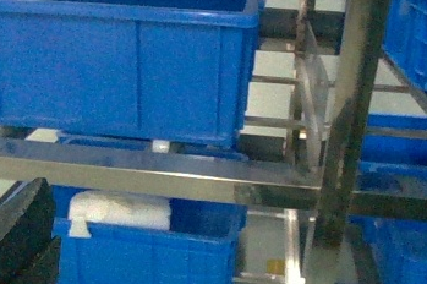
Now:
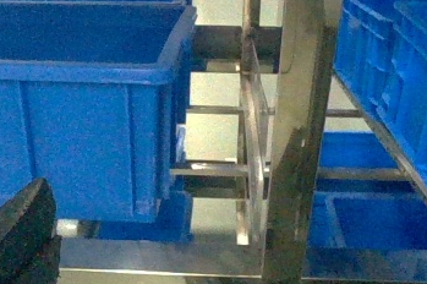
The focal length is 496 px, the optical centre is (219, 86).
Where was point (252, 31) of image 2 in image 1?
[308, 14]
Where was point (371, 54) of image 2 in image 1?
[419, 31]
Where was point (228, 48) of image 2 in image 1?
[284, 29]
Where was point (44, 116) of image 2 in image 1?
[152, 52]
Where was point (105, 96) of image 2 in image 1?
[202, 36]
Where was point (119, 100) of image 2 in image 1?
[212, 40]
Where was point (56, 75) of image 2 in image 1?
[166, 17]
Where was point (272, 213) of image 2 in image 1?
[333, 129]
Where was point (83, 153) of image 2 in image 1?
[180, 84]
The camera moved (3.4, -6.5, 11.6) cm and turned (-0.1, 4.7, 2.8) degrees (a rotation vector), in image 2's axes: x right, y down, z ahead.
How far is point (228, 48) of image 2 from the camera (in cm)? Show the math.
In image 1: (284, 29)
Lens distortion: small
With the camera's turn undone = (284, 29) rotated by (0.1, -4.7, -2.8) degrees = (240, 26)
Disparity in y = 26 - 48 = -22 px
Pixels from centre = 26 - 86 = -60 px
Depth = (focal length * move down - pixels from centre * move ahead) / disparity = (496 * (-6.5) - (-60) * 11.6) / (-22) = (-3224 - (-696)) / (-22) = -2528 / (-22) = 114.9 cm
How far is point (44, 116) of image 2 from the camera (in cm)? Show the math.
In image 1: (152, 52)
Lens distortion: small
With the camera's turn undone = (152, 52) rotated by (0.1, -4.7, -2.8) degrees = (108, 55)
Disparity in x = 108 - 44 = 64 px
Pixels from centre = 108 - 219 = -111 px
Depth = (focal length * move right - pixels from centre * move ahead) / disparity = (496 * 3.4 - (-111) * 11.6) / 64 = (1686.4 - (-1287.6)) / 64 = 2974 / 64 = 46.5 cm
